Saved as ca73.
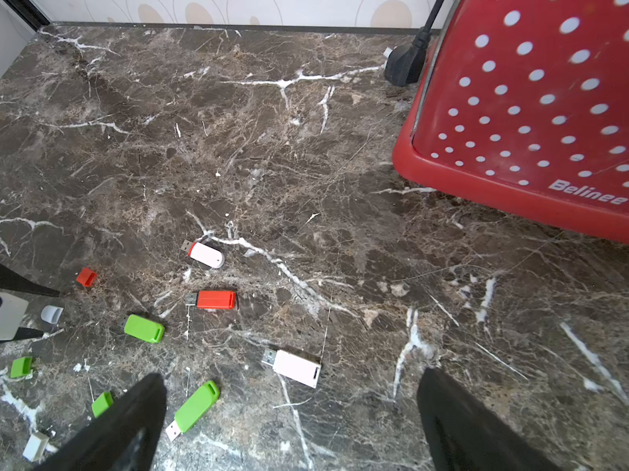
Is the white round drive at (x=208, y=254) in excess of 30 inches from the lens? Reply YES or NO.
NO.

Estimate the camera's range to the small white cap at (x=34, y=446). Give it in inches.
9.5 inches.

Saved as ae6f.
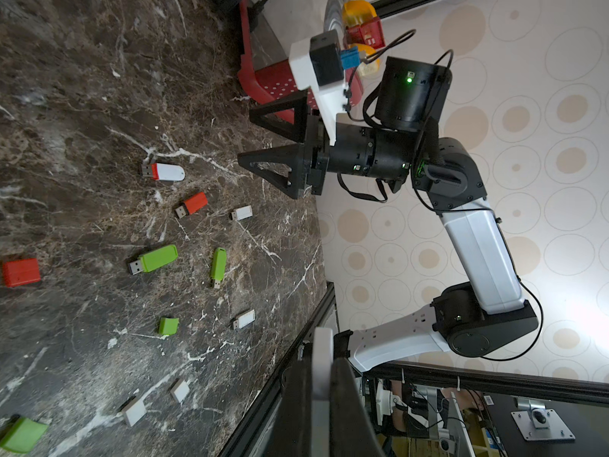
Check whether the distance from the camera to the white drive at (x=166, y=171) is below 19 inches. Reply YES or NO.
YES.

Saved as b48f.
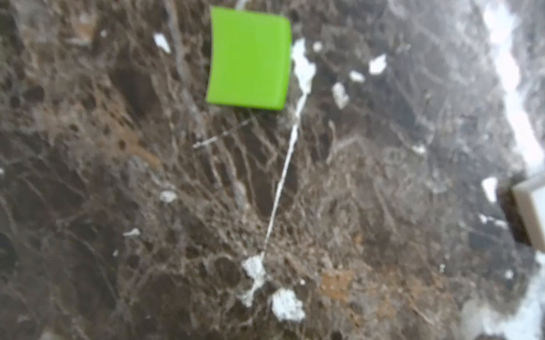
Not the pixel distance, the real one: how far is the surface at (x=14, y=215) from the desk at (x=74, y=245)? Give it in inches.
0.7 inches.

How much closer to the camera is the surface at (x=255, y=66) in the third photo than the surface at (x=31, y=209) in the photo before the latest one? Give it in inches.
5.2 inches.

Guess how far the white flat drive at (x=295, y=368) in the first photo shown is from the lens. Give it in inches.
9.2 inches.

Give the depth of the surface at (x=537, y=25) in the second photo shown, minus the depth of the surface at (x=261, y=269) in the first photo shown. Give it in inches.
11.5 inches.

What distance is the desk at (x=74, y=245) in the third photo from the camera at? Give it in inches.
3.8 inches.

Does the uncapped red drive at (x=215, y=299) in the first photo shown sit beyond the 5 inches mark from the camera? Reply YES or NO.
YES.

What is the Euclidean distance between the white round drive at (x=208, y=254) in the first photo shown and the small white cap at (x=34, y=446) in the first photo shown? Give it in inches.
9.5 inches.

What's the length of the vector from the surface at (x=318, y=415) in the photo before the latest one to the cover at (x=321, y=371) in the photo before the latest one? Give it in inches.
0.5 inches.

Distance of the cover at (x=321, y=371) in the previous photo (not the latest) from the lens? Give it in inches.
3.4 inches.

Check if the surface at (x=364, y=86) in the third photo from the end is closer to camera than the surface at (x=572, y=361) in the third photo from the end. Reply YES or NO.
NO.

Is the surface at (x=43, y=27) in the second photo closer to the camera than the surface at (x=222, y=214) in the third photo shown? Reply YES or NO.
NO.

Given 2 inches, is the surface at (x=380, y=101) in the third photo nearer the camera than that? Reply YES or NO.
NO.

